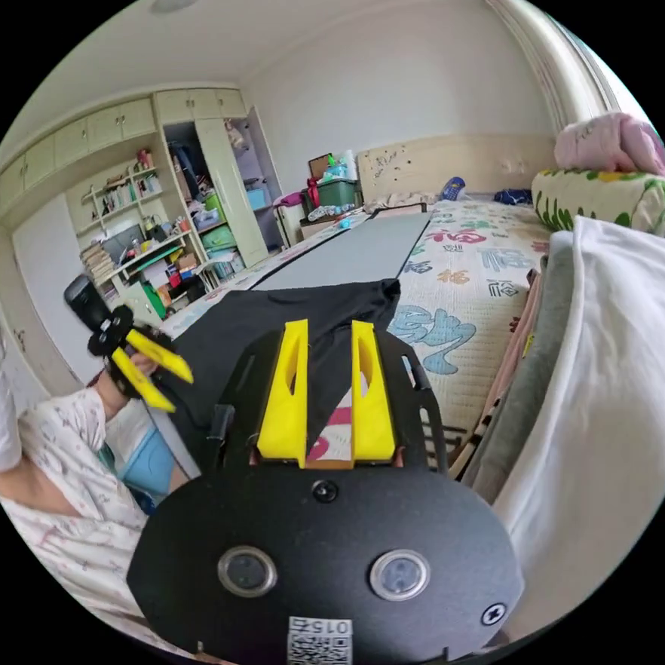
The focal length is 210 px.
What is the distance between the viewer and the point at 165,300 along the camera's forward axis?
78.87 inches

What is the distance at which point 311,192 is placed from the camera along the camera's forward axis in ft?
6.29

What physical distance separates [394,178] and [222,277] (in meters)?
2.29

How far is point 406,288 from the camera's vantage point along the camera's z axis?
402 mm

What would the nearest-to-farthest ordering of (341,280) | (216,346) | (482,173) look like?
(216,346), (341,280), (482,173)

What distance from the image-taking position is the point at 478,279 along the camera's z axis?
356 millimetres

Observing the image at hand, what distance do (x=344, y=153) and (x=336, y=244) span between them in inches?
68.24

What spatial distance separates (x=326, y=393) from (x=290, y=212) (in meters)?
2.44

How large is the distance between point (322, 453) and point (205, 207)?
9.515ft

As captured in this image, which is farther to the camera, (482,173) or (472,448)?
(482,173)

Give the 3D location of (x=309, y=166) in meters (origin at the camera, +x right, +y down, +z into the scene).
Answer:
(-0.262, -1.948, 2.042)

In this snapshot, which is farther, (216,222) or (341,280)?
(216,222)

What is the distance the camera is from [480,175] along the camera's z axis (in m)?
1.26

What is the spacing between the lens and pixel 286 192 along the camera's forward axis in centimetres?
238.4

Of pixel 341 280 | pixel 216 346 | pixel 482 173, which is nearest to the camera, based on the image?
pixel 216 346

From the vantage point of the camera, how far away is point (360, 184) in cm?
192.2

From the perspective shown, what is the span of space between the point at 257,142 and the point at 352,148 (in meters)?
1.42

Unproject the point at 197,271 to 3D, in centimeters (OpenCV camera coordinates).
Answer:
(-134.0, -60.4, 180.3)

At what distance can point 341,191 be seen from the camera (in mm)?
1828

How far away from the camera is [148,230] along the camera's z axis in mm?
1715

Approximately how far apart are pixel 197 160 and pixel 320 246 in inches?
95.67

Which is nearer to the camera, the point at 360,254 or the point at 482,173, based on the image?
the point at 360,254

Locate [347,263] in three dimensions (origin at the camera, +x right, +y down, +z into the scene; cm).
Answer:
(4.5, -20.1, 60.1)
